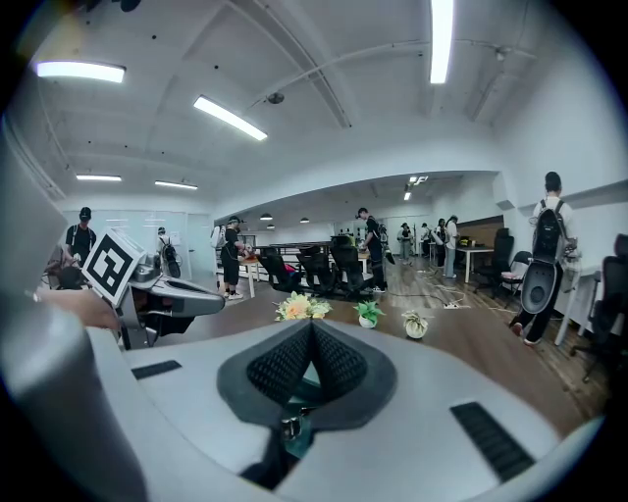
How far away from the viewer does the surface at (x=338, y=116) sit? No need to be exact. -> Around 219 cm.
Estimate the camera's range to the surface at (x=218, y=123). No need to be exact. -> About 212 cm from the camera.
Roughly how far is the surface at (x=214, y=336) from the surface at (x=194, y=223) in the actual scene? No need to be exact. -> About 559 cm.
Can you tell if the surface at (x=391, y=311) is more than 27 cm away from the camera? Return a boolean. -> true
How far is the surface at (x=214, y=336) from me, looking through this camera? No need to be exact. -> Estimated at 42 cm.
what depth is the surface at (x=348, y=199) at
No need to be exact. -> Around 436 cm.
